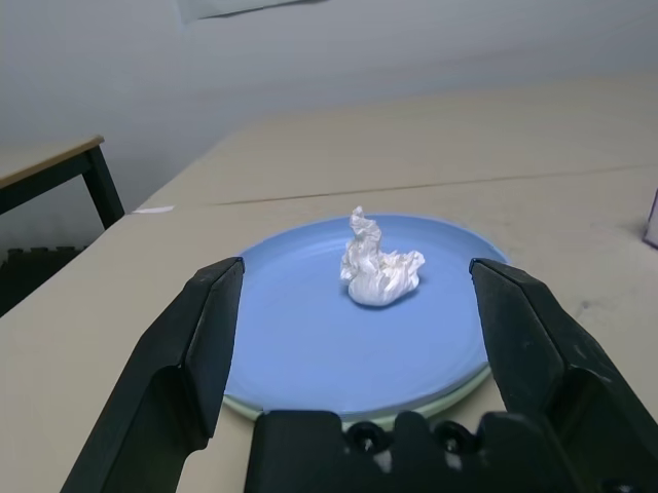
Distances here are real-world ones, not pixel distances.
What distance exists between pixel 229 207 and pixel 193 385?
0.43 meters

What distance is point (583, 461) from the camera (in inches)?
3.01

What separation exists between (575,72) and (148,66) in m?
1.27

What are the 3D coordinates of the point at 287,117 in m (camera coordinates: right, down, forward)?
(-0.113, -0.339, 1.057)

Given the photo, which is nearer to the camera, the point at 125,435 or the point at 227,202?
the point at 125,435

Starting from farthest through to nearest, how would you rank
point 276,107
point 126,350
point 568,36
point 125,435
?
point 276,107, point 568,36, point 126,350, point 125,435

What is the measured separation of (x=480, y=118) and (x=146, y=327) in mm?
670

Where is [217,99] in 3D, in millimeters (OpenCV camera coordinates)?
(-366, -479, 1302)

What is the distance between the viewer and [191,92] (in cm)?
130.4

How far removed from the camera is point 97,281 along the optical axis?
14.23 inches

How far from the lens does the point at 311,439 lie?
0.195ft

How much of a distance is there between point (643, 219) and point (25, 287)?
161.7 cm

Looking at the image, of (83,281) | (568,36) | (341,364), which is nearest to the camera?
(341,364)

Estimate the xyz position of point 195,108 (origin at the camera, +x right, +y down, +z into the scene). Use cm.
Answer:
(-44.5, -45.9, 133.0)

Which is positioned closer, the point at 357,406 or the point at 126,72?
the point at 357,406

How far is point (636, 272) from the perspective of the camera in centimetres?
26.9

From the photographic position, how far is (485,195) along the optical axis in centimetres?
41.9

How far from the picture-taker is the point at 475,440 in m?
0.06

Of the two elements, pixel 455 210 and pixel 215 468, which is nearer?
pixel 215 468

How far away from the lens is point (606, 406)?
0.246 ft

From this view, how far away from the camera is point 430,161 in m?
0.55

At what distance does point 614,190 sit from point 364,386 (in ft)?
1.13

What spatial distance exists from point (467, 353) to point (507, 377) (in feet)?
0.34
